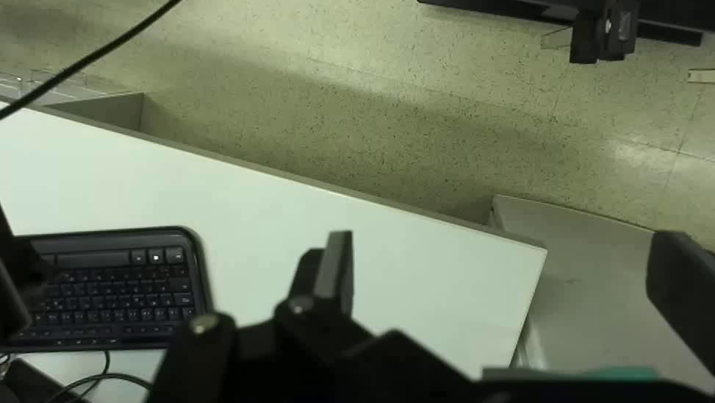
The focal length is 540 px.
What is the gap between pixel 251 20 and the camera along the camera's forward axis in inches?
56.93

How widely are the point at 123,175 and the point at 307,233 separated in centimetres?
25.5

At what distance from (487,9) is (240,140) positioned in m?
0.748

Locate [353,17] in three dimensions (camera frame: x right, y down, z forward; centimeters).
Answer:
(-0.8, -47.6, 138.9)

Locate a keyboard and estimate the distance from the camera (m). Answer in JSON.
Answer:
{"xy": [109, 287], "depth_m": 0.749}

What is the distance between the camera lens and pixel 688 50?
4.108ft

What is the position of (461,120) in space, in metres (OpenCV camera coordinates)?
(0.275, -0.212, 1.398)

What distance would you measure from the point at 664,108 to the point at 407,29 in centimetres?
67.9

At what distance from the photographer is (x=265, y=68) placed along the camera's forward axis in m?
1.470

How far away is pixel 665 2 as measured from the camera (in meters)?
0.371

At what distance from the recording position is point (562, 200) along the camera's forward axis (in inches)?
54.90

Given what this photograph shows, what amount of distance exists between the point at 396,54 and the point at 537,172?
48.2 cm

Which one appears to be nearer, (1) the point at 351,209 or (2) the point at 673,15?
(2) the point at 673,15

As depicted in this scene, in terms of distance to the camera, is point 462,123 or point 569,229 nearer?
point 569,229

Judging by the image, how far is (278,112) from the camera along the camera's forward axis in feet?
4.900

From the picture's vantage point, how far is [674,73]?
1.270 m

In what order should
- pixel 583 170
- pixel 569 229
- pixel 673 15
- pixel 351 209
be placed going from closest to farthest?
1. pixel 673 15
2. pixel 351 209
3. pixel 569 229
4. pixel 583 170

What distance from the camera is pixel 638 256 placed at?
1.088m
